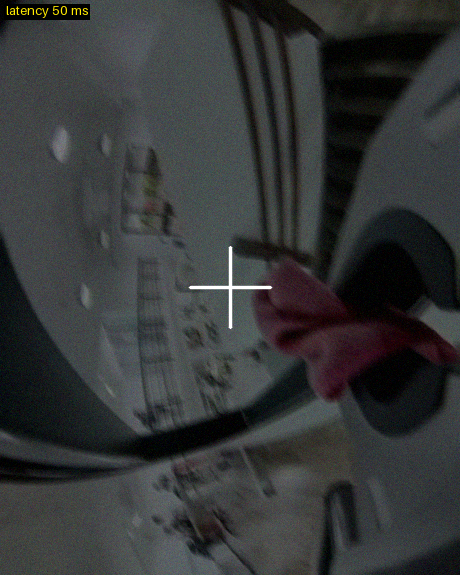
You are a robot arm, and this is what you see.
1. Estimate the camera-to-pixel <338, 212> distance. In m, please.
Around 1.34 meters
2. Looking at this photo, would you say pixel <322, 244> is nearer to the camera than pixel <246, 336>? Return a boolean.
True
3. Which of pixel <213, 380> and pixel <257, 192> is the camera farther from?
Pixel <213, 380>
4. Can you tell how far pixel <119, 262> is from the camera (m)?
Around 6.48 meters
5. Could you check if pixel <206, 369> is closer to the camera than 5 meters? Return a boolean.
False
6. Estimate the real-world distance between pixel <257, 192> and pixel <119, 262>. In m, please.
Around 6.94 meters
